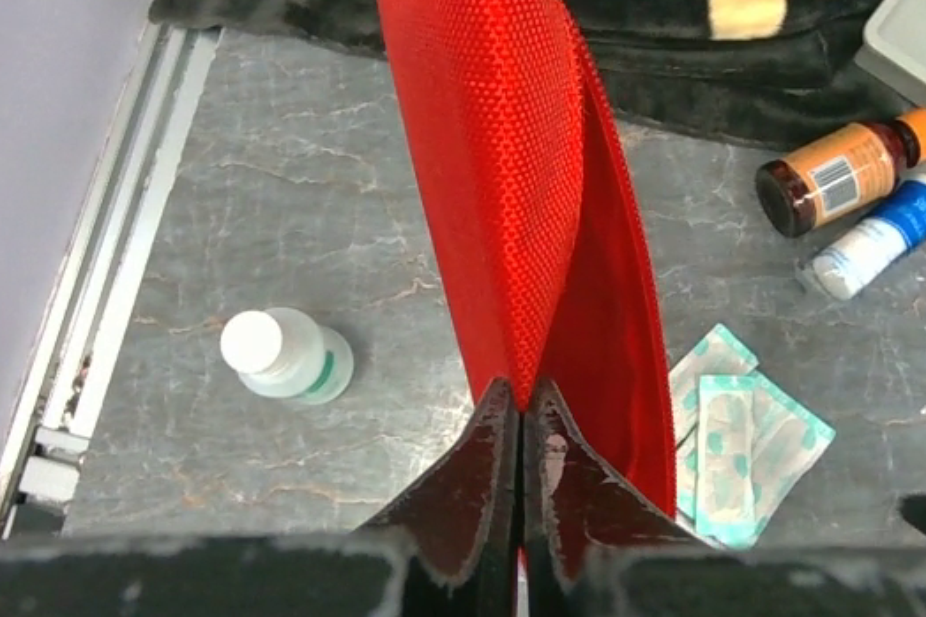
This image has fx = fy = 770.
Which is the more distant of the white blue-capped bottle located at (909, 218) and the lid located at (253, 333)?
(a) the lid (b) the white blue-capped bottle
b
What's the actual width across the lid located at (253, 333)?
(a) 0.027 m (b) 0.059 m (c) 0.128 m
a
